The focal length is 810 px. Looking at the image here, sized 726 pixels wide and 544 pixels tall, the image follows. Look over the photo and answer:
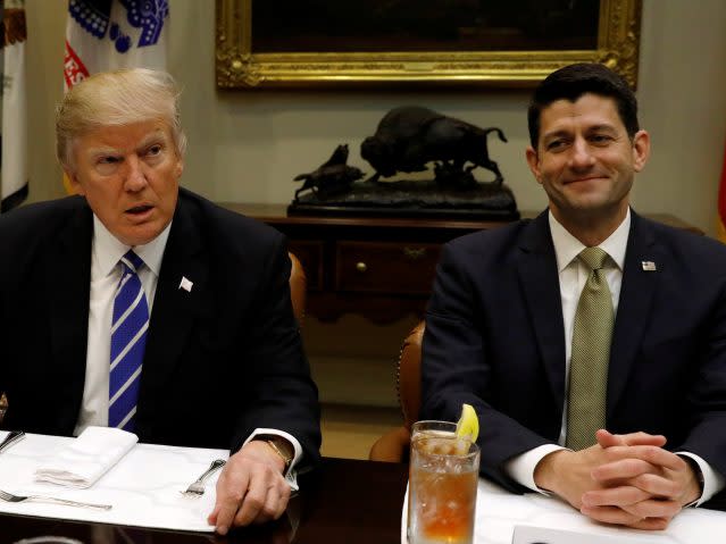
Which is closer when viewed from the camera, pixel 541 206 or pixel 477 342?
pixel 477 342

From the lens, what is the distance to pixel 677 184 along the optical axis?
3651 mm

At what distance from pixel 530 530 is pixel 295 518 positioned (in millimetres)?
320

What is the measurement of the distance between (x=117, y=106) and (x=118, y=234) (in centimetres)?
26

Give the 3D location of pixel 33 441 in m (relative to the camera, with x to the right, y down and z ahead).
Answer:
(-0.56, 0.29, 1.38)

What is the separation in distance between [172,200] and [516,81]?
2.32m

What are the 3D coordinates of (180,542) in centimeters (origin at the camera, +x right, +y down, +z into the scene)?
(-23, 34, 103)

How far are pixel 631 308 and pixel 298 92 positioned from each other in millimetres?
2511

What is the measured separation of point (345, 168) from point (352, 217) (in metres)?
0.22

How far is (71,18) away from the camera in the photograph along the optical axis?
134 inches

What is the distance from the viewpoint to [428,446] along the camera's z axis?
1019mm

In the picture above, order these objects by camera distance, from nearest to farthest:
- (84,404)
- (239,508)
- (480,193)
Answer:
(239,508)
(84,404)
(480,193)

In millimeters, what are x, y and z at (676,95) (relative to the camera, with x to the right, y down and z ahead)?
(1390, -780, 3593)

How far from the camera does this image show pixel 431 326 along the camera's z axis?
1.70 m

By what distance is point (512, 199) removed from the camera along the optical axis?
10.8 feet

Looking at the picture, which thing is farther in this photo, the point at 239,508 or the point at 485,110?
the point at 485,110

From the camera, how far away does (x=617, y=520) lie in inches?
44.0

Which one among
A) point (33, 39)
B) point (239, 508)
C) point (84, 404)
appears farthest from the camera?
point (33, 39)

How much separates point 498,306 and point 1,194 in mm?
2833

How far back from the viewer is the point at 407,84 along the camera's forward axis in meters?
3.67

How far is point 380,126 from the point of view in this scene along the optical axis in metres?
3.35

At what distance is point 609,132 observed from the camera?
166 centimetres

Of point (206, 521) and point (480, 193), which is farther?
point (480, 193)
